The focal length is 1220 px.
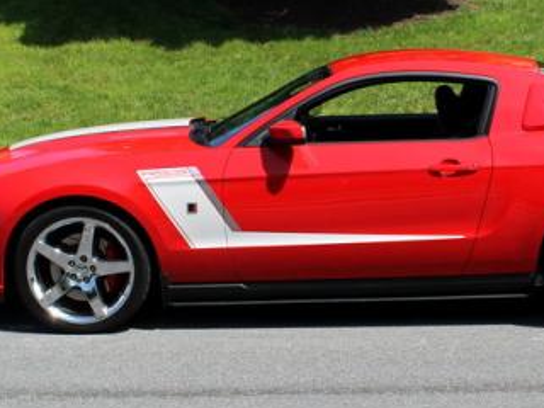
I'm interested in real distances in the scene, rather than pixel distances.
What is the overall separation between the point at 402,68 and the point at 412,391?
1.93 m

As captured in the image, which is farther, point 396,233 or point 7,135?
point 7,135

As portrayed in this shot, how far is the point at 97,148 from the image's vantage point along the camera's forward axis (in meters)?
6.74

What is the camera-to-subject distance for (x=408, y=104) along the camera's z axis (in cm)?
1344

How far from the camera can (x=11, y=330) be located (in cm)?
690

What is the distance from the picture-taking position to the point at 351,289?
6.53 metres

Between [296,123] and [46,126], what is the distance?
726cm

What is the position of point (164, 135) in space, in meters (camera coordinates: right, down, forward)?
(-0.61, -0.39, 6.95)

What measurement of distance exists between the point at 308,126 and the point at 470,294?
4.66 feet

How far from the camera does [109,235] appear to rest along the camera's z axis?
659 cm

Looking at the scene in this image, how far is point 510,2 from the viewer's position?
16.7m

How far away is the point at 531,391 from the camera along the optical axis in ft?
18.4

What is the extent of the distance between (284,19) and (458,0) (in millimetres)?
2482

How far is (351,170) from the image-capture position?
641 centimetres

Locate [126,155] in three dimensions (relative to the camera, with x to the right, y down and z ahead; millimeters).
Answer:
(-782, -262, 6609)

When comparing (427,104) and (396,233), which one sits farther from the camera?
(427,104)

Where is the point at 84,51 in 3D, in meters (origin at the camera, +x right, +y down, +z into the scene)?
(-2.38, -1.94, 15.56)

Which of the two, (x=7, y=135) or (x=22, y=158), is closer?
(x=22, y=158)

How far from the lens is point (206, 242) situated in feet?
21.3

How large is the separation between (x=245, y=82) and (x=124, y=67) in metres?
1.65

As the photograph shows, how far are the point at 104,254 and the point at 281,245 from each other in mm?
976
